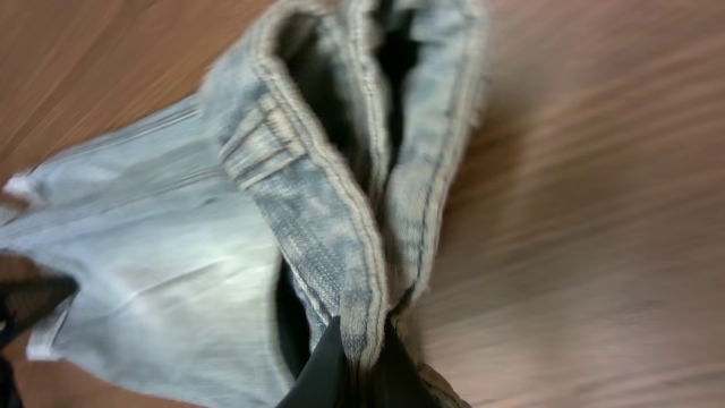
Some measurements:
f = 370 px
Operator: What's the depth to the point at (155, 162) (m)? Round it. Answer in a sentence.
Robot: Along the camera's viewing axis, the point at (155, 162) is 0.30m out.
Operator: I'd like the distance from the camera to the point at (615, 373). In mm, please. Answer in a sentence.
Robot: In this image, the depth of the point at (615, 373) is roughly 215mm.
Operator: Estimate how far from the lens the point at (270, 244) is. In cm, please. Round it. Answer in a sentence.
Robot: The point at (270, 244) appears at a camera distance of 27cm.
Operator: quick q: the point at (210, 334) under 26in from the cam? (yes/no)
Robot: yes
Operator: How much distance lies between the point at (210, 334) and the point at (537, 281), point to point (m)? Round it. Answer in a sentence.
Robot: In the real scene, the point at (210, 334) and the point at (537, 281) are separated by 0.26m, point to point.
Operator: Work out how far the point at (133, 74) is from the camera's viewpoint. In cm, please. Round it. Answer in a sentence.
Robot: The range from the camera to the point at (133, 74) is 30cm.
